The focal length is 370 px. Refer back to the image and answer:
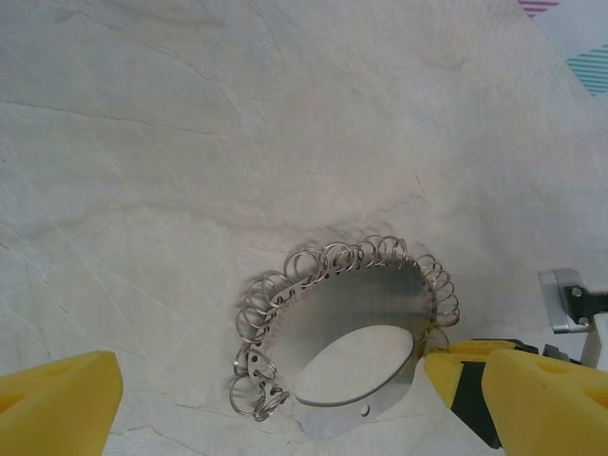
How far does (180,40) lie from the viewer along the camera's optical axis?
0.693 ft

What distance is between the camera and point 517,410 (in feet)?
0.26

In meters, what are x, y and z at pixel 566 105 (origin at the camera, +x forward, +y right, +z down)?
(0.459, 0.334, -0.153)

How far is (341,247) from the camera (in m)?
0.27

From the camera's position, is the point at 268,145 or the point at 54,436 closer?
the point at 54,436

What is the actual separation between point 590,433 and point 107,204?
0.655 feet

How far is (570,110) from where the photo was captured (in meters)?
0.47

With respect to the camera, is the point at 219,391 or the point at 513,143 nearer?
the point at 219,391

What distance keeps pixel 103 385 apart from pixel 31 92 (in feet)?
0.51

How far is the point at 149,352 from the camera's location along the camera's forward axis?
0.20 metres

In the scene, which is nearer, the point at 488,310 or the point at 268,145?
the point at 268,145

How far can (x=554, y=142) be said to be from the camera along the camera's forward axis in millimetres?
440

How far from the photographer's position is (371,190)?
284 mm

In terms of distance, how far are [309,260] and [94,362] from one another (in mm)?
177

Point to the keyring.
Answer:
(352, 323)

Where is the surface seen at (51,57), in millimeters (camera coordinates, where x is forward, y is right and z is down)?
(178, -119, -83)

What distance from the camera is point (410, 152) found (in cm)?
30.8

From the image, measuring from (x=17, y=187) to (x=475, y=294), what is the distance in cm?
35.6
